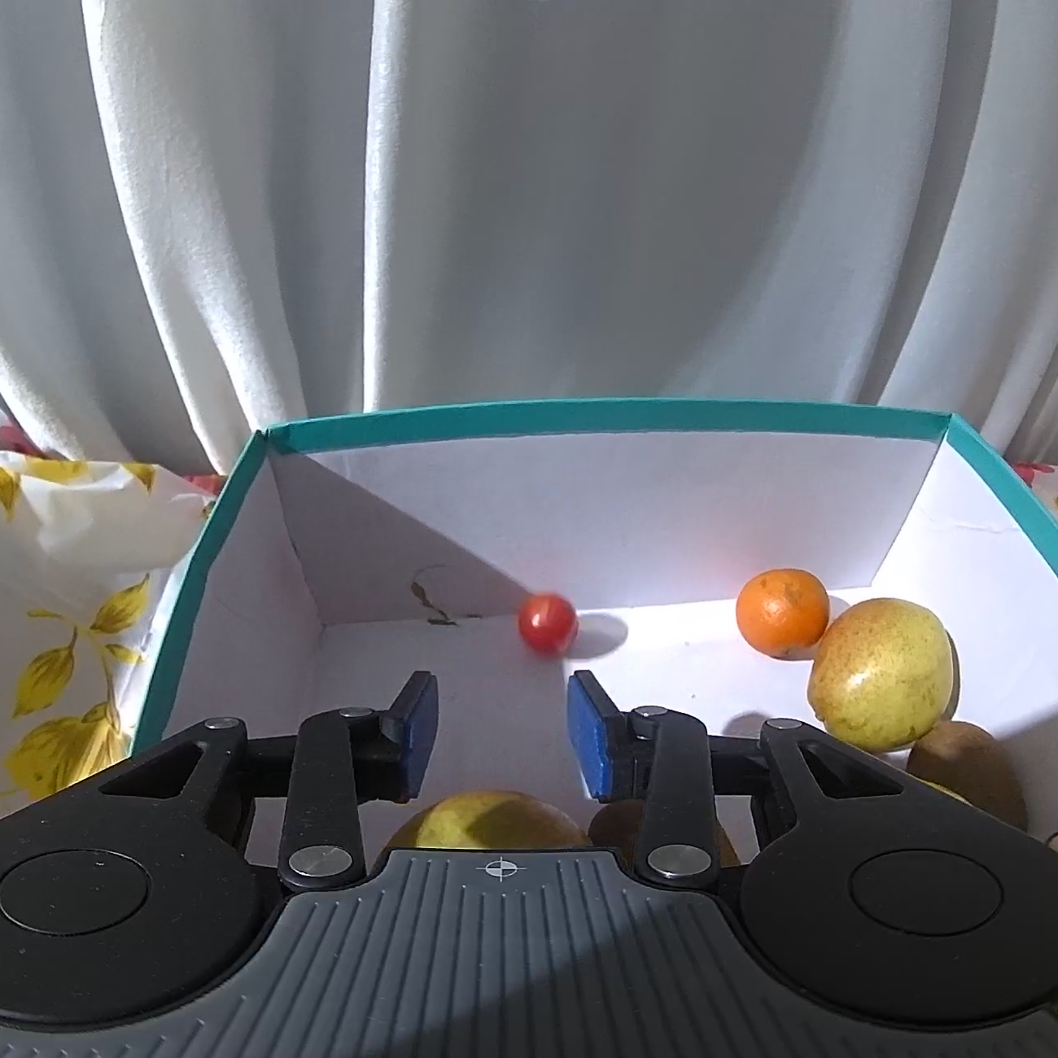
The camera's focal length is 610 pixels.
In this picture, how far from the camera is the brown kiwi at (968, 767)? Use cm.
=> 16.3 cm.
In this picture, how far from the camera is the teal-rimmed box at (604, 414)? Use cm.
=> 20.5 cm.
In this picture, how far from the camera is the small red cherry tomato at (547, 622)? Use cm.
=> 24.6 cm.
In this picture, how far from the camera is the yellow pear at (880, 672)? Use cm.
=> 18.7 cm.
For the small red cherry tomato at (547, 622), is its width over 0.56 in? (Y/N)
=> Y.
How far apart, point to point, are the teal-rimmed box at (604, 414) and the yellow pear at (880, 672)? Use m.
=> 0.139 m.
